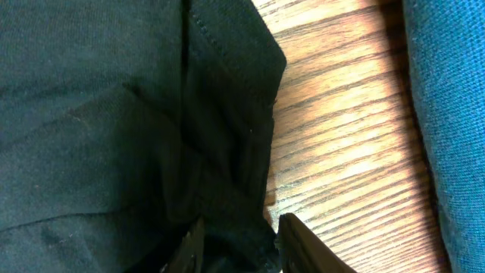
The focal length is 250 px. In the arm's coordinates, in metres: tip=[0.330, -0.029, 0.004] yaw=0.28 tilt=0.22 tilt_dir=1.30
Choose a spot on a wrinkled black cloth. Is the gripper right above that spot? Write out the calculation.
Wrinkled black cloth: pixel (140, 79)
Going straight down, the gripper lands at: (239, 221)
Offset right in the image ≈ -0.034 m
Offset up in the image ≈ 0.055 m
Image right, in the arm's axes = (cos(yaw), sin(yaw)) = (cos(0.28), sin(0.28)) = (0.961, 0.276)
Image up, in the arm's axes = (-sin(yaw), cos(yaw)) = (-0.276, 0.961)
Move = offset right × image right + offset up × image up = -0.034 × (0.961, 0.276) + 0.055 × (-0.276, 0.961) = (-0.048, 0.043) m
Target = tip + move = (0.330, -0.029) + (-0.048, 0.043) = (0.282, 0.014) m
Length of the move = √((-0.048)² + 0.043²) = 0.064 m
Lined up (within 0.02 m)? 0.064 ≥ 0.02, so no
